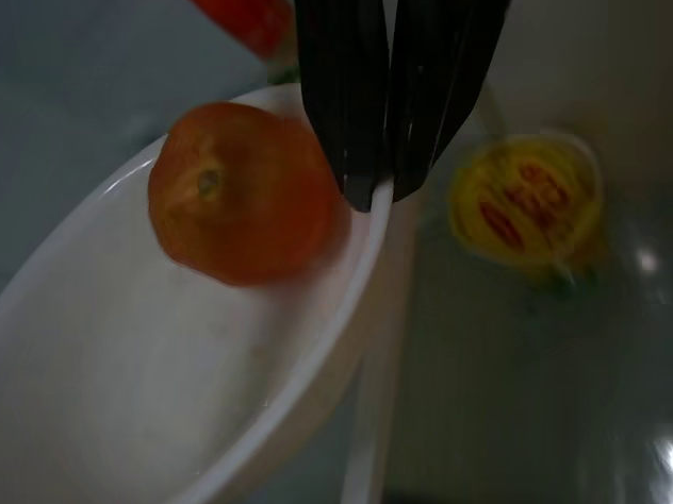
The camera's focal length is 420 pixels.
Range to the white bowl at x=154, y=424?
Roughly 0.150 metres.
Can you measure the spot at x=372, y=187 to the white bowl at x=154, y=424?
Best guess: 0.123 metres.
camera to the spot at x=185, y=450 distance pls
0.139 metres, roughly.
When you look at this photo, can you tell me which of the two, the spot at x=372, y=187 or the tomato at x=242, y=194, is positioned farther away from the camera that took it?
Probably the tomato at x=242, y=194.
